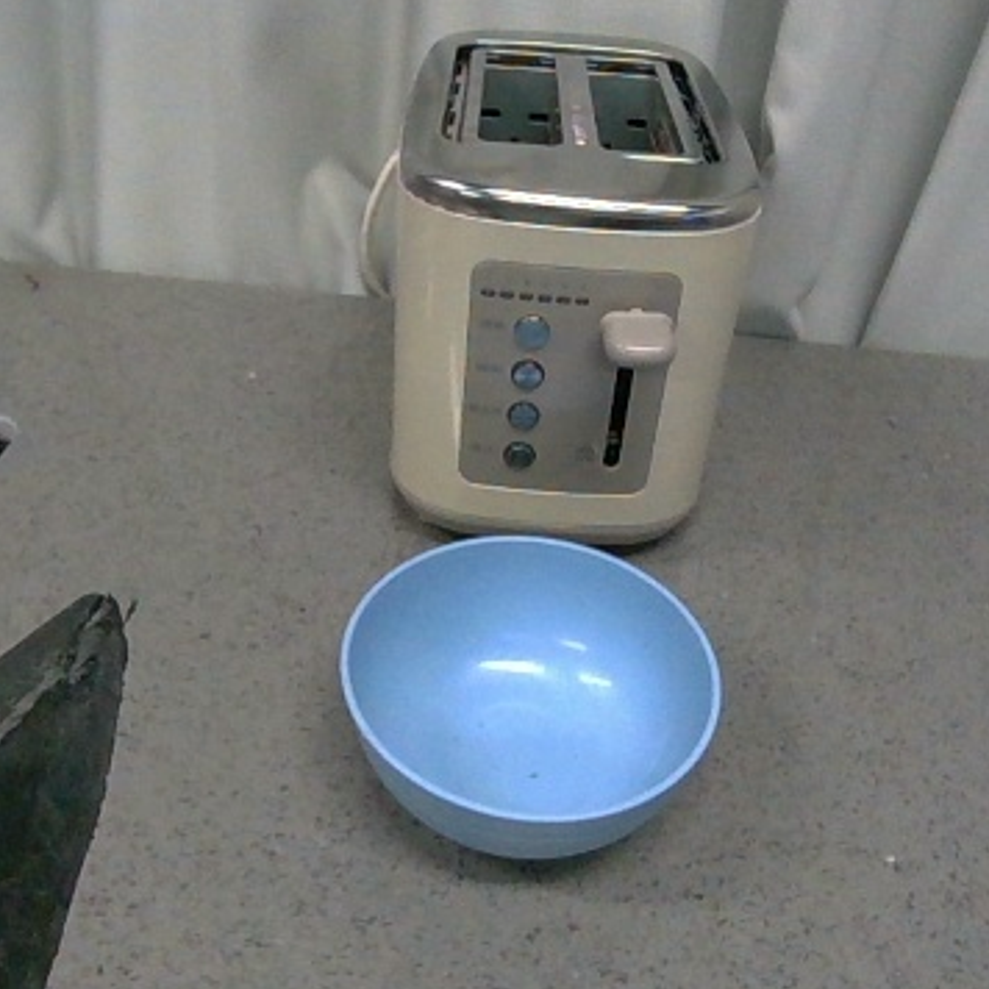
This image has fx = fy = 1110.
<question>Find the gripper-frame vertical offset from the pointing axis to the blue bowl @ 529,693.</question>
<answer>Down 9.8 inches.</answer>
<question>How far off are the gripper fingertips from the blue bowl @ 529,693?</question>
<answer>Around 14.1 inches.</answer>
